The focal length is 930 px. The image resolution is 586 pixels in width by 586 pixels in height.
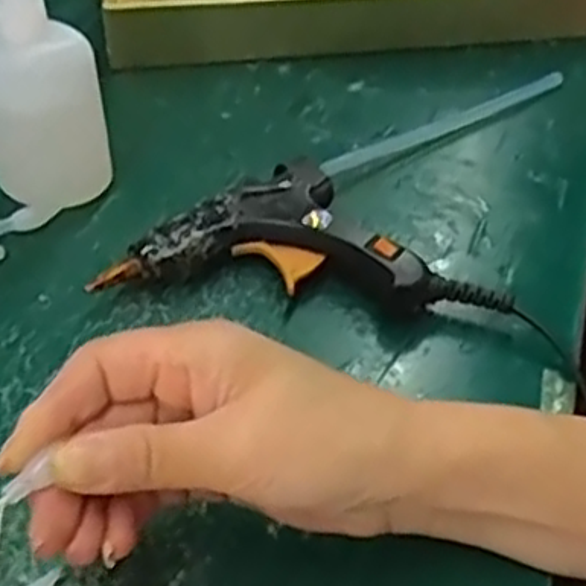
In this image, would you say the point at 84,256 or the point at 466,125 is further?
the point at 466,125

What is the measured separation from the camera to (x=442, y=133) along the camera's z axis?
0.503m

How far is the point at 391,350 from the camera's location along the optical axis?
1.303 feet

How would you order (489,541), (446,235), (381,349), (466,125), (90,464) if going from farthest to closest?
(466,125) > (446,235) > (381,349) > (489,541) > (90,464)

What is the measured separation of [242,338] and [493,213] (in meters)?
0.206

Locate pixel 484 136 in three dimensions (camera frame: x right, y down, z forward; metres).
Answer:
(0.105, -0.086, 0.503)

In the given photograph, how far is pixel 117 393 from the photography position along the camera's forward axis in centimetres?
29.2

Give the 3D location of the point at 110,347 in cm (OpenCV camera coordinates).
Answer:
(-5.6, 1.7, 29.1)

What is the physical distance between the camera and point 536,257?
17.37 inches

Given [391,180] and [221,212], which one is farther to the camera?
[391,180]

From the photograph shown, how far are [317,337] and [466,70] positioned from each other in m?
0.222

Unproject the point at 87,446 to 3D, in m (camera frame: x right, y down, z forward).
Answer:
(-0.059, 0.044, 0.276)

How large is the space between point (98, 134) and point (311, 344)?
142 mm

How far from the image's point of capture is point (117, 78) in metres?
0.541

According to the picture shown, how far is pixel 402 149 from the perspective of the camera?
49.2cm

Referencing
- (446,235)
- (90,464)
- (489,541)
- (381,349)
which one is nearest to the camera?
(90,464)

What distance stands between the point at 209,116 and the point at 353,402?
0.875 ft

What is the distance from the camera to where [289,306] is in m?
0.412

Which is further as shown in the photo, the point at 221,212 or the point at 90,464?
the point at 221,212

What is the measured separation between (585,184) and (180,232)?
0.210 m

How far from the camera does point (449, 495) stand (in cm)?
29.5

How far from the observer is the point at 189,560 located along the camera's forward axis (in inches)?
12.96

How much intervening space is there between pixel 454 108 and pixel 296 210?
142 millimetres
